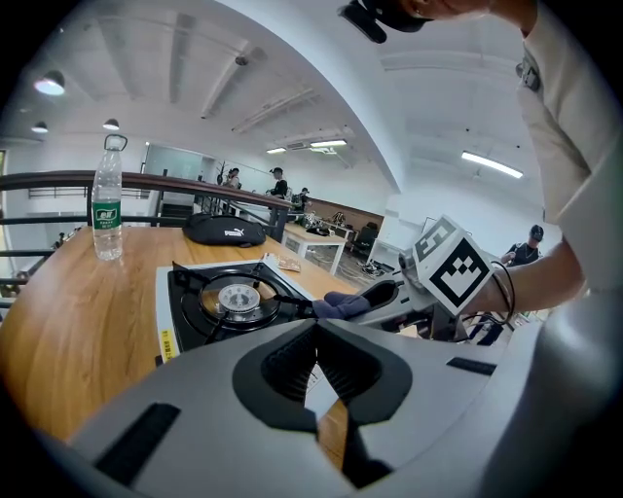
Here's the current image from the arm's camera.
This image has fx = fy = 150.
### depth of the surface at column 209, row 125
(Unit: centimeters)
About 348.8 cm.

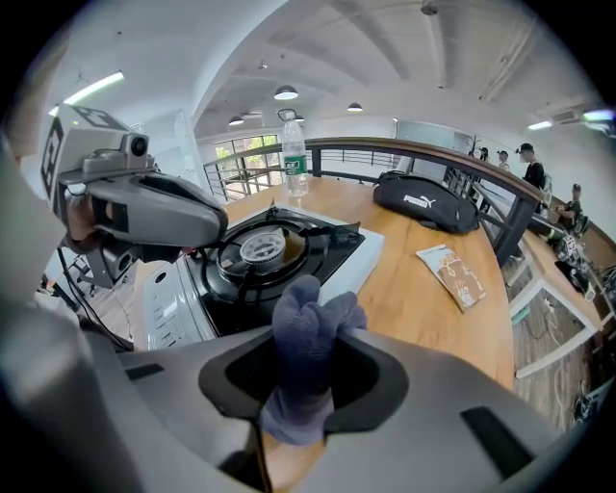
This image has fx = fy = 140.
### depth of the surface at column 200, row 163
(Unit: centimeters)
About 255.8 cm.

